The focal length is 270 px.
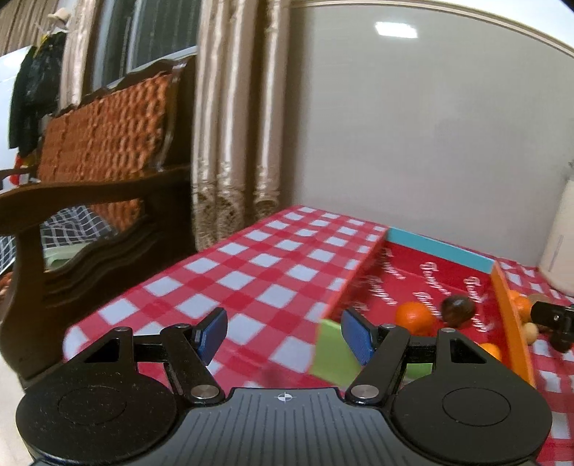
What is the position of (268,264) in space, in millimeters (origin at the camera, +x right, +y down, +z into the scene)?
(-24, 41, 352)

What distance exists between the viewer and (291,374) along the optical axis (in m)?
0.189

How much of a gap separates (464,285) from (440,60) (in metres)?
0.467

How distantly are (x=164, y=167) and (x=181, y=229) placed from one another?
17.5 centimetres

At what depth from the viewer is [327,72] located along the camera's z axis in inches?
22.02

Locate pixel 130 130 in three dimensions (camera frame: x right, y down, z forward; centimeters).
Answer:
(-46.6, -31.3, 68.0)

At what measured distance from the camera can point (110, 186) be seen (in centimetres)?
46.2

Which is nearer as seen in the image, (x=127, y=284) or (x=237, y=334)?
(x=237, y=334)

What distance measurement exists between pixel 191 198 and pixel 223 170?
0.180 meters

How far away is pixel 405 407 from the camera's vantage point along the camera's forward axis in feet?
0.164

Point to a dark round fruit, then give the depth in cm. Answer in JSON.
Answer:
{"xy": [457, 310], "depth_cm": 23.4}

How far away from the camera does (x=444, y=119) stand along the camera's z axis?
1.541ft

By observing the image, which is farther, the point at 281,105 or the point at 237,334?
the point at 281,105

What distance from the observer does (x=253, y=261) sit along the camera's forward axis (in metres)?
0.357

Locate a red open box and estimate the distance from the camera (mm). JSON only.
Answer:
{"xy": [431, 272], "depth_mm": 339}

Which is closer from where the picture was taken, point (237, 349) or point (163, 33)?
point (237, 349)

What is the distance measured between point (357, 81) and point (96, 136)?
92.2cm

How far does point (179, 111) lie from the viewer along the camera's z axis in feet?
2.048

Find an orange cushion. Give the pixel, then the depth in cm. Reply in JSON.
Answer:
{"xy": [102, 156], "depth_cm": 76.2}

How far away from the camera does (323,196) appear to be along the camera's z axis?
658 mm
